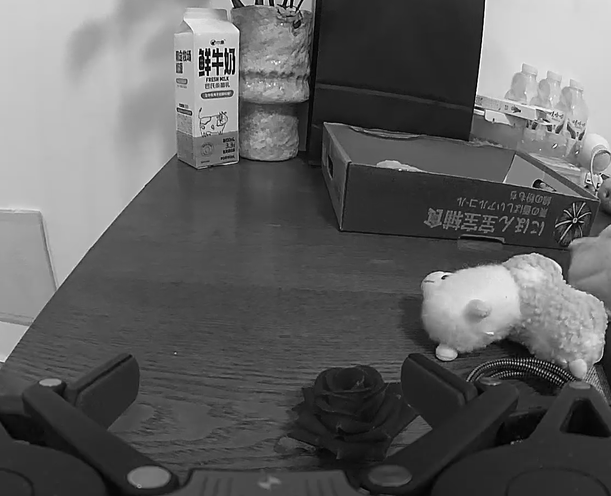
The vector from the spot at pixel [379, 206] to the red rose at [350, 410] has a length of 26cm.
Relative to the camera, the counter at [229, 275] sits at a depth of 32cm.
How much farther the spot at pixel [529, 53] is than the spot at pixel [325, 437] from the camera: 47cm.
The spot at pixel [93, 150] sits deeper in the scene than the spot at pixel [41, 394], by 63cm.
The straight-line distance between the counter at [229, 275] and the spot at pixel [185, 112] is 33cm.
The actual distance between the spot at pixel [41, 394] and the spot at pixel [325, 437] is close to 12cm.
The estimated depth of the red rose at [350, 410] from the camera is 17cm.
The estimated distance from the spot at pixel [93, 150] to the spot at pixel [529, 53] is 86cm.
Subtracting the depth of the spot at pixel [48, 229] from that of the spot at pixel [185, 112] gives -24cm.
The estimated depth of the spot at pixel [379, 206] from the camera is 39cm.
